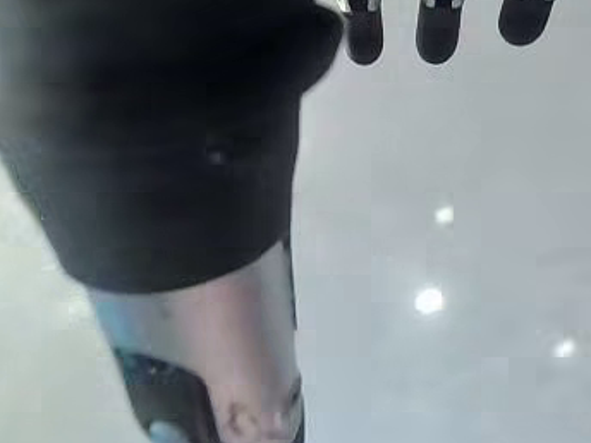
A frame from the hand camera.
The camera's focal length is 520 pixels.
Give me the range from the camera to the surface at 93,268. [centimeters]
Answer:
6
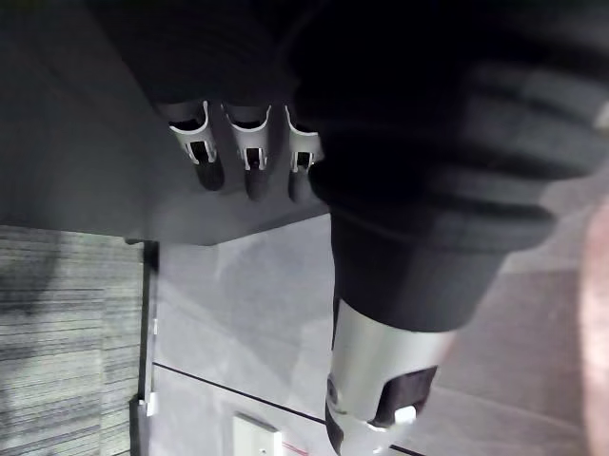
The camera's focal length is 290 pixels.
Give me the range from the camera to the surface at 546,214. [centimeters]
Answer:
7
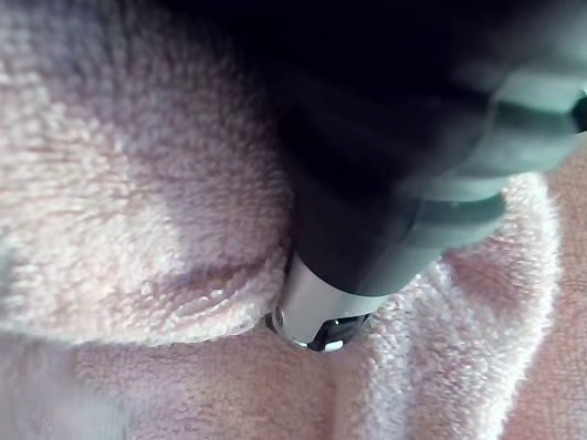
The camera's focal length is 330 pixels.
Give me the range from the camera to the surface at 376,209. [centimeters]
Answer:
8
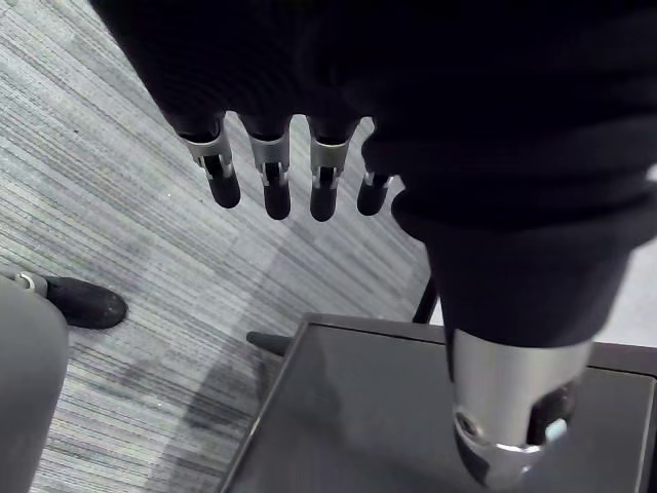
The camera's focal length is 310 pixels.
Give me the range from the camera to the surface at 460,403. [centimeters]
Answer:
9
